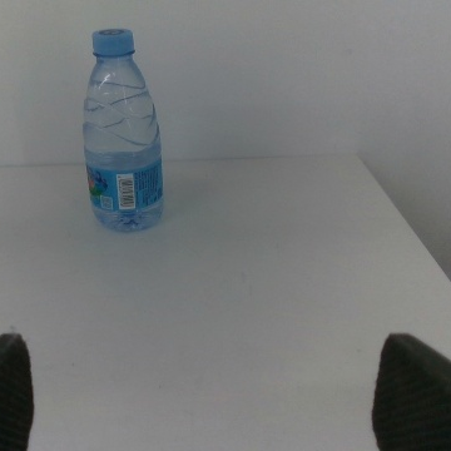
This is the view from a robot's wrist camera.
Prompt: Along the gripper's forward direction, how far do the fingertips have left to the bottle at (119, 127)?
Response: Approximately 35.9 cm.

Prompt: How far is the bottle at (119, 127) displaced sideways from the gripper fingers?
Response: 5.1 cm left to line up with the bottle at (119, 127).

